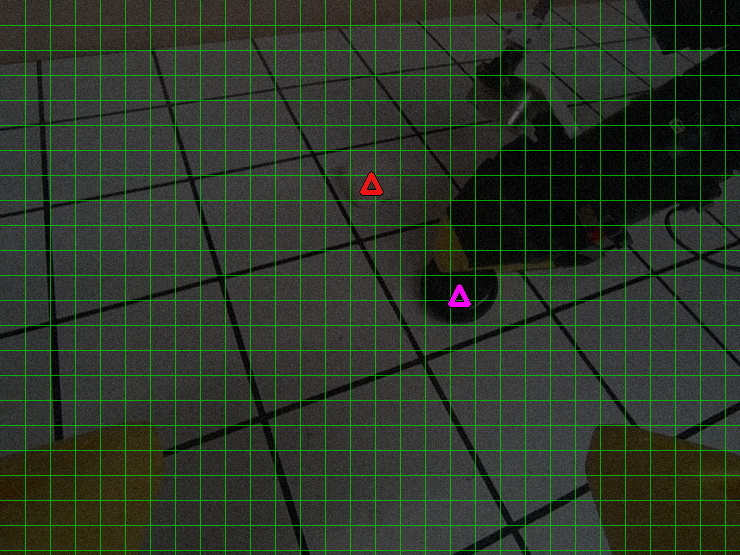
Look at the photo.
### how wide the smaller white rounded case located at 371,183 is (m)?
0.045

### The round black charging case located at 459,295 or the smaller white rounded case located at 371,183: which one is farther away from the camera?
smaller white rounded case

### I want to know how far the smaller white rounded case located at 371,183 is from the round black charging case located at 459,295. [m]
0.116

